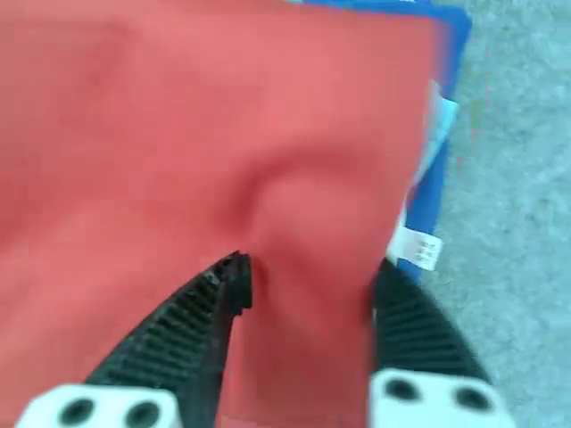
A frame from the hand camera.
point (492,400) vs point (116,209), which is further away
Point (116,209).
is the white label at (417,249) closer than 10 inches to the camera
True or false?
True.
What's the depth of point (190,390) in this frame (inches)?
3.2 inches.
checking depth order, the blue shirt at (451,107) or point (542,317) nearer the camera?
The blue shirt at (451,107).
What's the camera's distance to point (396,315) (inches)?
4.0 inches.
